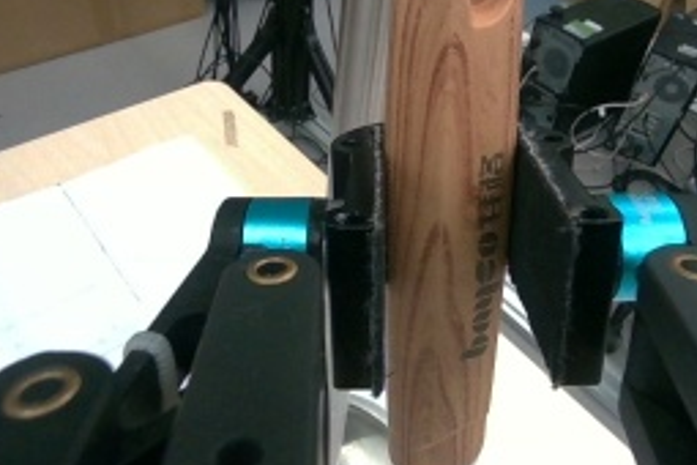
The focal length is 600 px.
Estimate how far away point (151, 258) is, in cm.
50.1
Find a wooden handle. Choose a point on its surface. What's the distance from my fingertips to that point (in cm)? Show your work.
Where the fingertips would meet: pixel (433, 187), depth ≈ 11.2 cm
Wooden handle: pixel (457, 99), depth ≈ 8.6 cm
Forward = object depth − fingertip depth = 8.6 − 11.2 = -2.6 cm
Right of the fingertips ≈ 0.1 cm
Down from the fingertips ≈ -1.4 cm
Distance = √(forward² + right² + down²) = √((-2.6)² + 0.1² + (-1.4)²) = 3.0 cm
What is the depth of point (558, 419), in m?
0.439
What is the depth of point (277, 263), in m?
0.070
